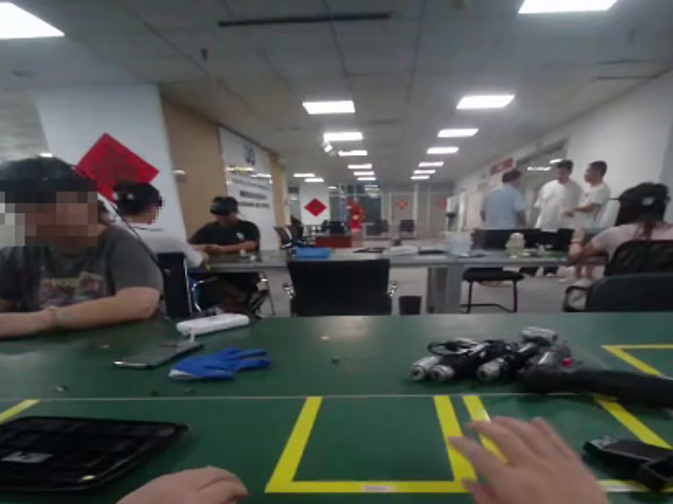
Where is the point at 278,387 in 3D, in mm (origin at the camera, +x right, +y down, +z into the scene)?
(-84, 253, 707)

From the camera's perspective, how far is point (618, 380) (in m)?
0.594

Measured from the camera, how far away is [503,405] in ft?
2.004

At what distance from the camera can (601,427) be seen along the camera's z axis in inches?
20.41

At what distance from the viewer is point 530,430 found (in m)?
0.353

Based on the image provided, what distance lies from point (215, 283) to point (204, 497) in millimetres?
3024

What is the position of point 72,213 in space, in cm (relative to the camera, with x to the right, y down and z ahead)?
(-66.6, -11.0, 143.8)

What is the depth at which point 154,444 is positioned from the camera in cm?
49.9

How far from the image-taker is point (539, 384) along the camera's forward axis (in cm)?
64.2

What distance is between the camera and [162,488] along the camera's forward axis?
12.73 inches

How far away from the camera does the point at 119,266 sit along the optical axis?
148.2 centimetres

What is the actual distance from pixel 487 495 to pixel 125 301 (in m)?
1.188

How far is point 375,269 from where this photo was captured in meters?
2.229

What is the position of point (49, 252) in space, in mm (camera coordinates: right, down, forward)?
(-813, 14, 1569)
